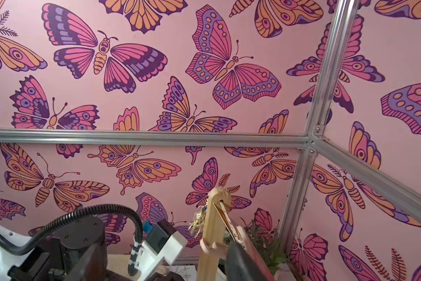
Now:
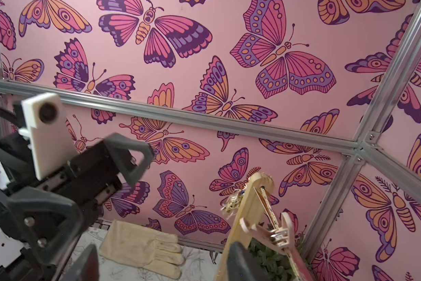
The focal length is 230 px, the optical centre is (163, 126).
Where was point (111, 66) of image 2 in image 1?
[72, 99]
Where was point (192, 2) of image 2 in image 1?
[144, 30]
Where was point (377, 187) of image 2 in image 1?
[330, 173]
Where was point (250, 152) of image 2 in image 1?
[218, 161]
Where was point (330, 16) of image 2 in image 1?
[267, 30]
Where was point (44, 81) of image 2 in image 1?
[1, 123]
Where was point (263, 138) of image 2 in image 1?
[228, 146]
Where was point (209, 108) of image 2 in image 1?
[174, 125]
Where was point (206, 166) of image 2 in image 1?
[179, 181]
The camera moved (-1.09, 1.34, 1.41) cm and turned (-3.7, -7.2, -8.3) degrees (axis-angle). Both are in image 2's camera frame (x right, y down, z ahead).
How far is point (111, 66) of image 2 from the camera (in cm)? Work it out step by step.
Match in image 1: (72, 99)
Lens distortion: small, but non-square pixels can throw off triangulation
Depth ≈ 62.3 cm
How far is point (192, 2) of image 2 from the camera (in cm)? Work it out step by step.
Match in image 1: (144, 30)
Lens distortion: small, but non-square pixels can throw off triangulation
Depth ≈ 54.6 cm
